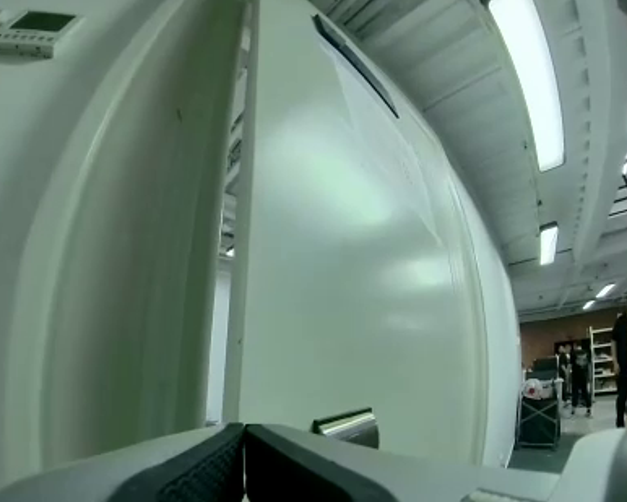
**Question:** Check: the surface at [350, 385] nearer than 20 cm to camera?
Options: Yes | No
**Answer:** Yes

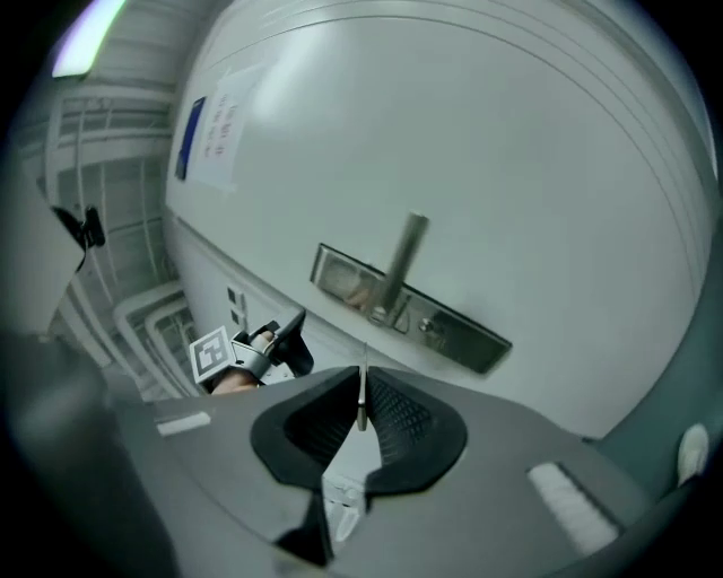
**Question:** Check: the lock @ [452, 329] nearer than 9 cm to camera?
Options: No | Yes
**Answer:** No

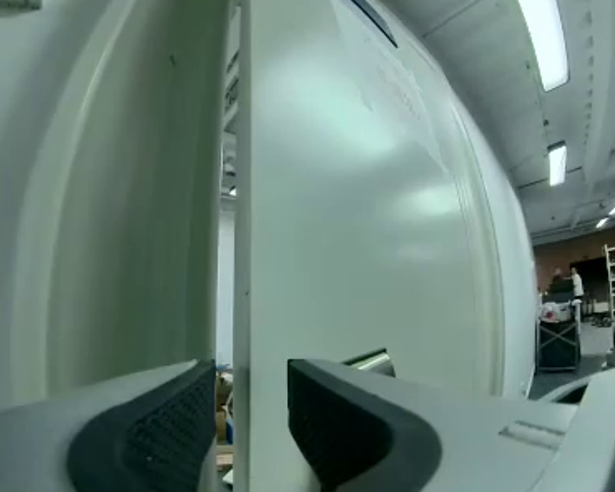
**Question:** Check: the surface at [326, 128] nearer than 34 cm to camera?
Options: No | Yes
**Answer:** Yes

